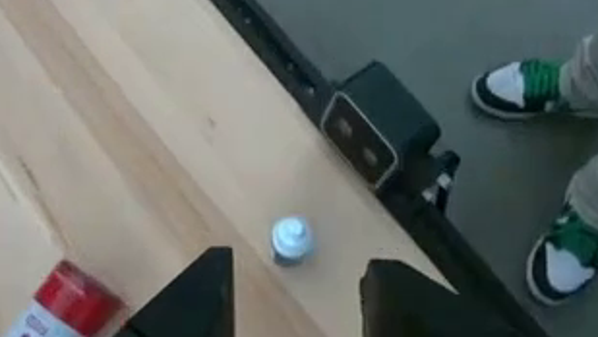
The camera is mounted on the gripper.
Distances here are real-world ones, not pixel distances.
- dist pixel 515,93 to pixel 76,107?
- 1022 millimetres
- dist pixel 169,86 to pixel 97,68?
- 40 millimetres
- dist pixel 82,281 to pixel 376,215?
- 145 millimetres
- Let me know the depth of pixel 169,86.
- 328 millimetres
